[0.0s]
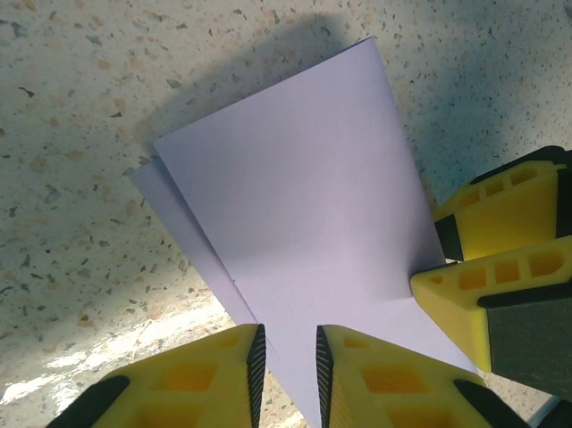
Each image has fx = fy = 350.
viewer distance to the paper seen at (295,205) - 125 millimeters.
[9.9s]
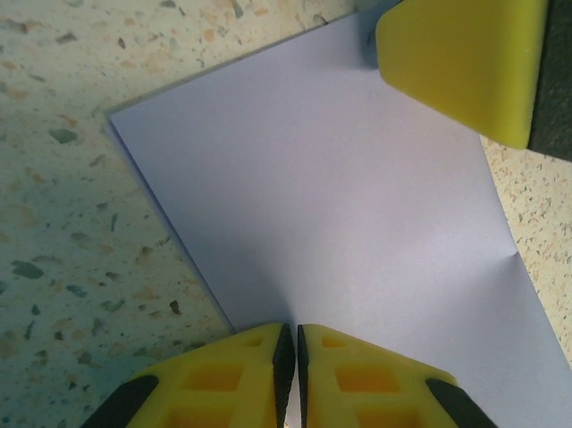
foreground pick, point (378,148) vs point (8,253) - Point (8,253).
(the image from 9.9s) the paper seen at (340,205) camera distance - 94 millimeters.
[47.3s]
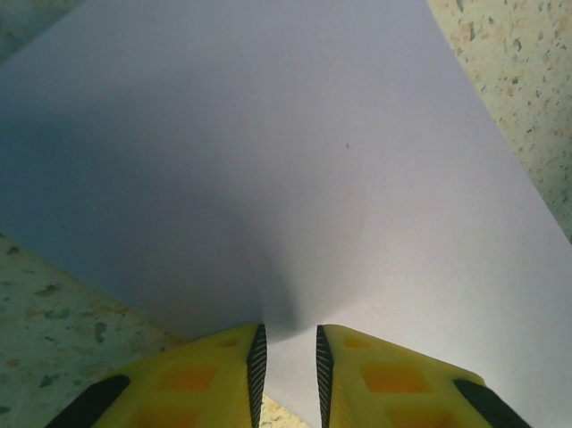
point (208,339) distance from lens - 79 millimeters.
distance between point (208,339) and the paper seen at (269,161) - 43 millimeters.
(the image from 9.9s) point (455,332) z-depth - 123 millimeters.
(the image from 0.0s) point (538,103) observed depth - 220 millimeters.
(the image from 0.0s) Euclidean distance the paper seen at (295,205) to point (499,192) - 94 millimeters.
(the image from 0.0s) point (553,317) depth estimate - 104 millimeters.
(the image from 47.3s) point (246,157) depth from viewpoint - 75 millimeters.
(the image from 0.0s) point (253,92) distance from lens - 123 millimeters.
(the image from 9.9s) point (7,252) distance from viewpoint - 64 millimeters.
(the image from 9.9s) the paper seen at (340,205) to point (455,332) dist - 70 millimeters.
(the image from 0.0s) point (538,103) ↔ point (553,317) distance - 174 millimeters.
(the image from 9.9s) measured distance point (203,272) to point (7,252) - 37 millimeters.
